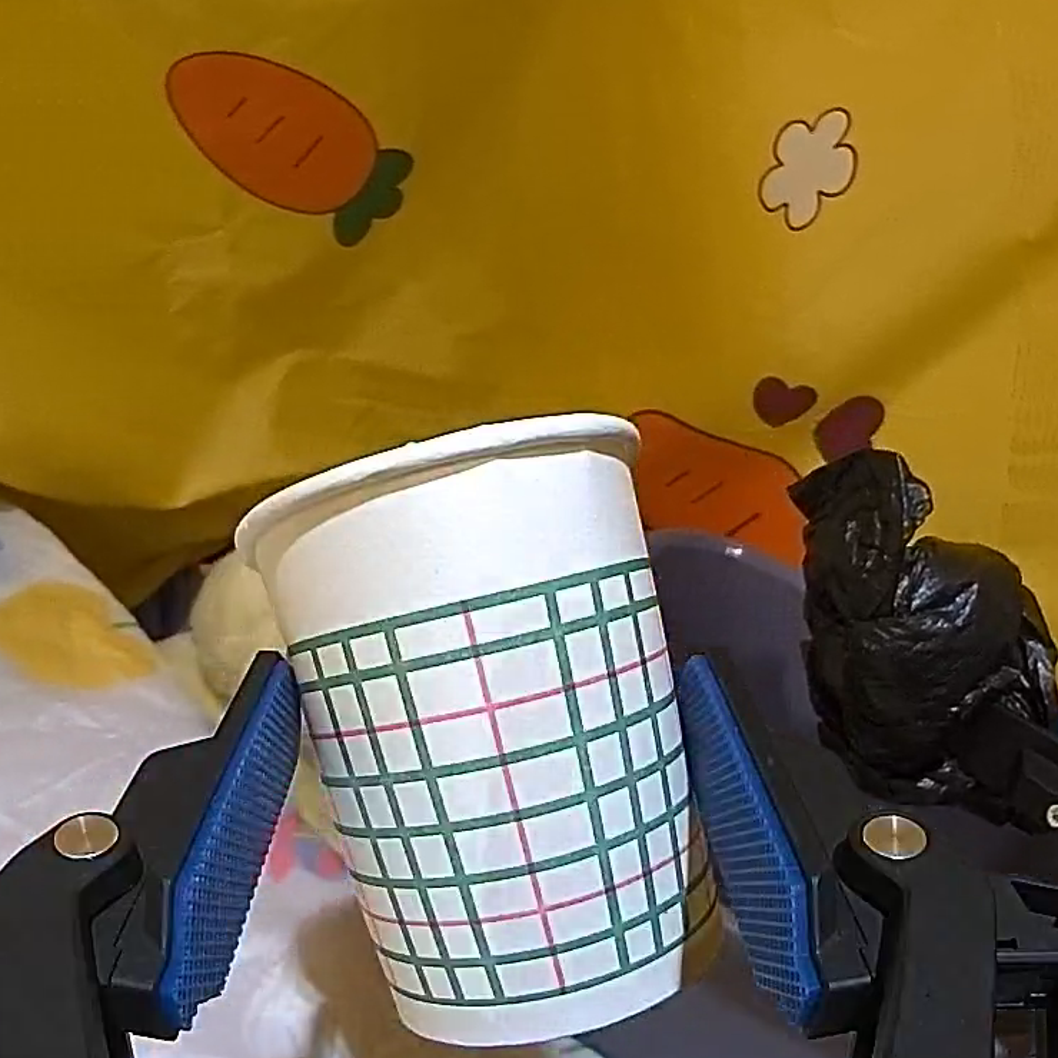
An instruction says 'move ___ from the white paper cup seen at [489, 735] to reach the pale round ball seen at [232, 621]' in the camera's view. Which word would make it wrong, right or left?
right

Which side of the pale round ball seen at [232, 621] is the white paper cup seen at [489, 735] on, right or left?
right

If a ripple spread out evenly in all directions from the camera, which object would it pass first, the pale round ball seen at [232, 621] or the white paper cup seen at [489, 735]?
the white paper cup

For the purple bin seen at [732, 578] to come early in a sideways sweep across the picture, which side should the sweep start on, left or right?
right

